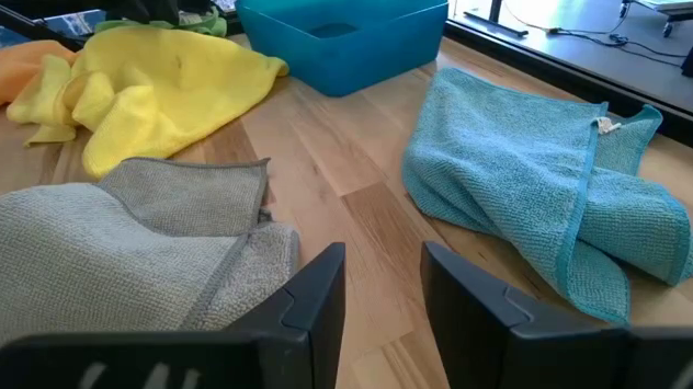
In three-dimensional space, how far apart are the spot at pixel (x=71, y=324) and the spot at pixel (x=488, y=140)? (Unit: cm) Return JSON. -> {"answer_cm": 28.5}
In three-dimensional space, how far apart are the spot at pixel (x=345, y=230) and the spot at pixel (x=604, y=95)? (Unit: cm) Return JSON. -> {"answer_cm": 28.7}
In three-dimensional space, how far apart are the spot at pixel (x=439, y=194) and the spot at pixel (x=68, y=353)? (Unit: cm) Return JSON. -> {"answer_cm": 23.0}
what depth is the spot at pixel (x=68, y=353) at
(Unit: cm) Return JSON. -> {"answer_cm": 3.5}
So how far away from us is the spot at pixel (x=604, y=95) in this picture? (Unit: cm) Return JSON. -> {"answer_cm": 33.3}
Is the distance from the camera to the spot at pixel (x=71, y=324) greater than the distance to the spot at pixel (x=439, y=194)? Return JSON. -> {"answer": false}
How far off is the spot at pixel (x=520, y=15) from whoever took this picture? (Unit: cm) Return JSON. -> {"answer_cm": 307.4}
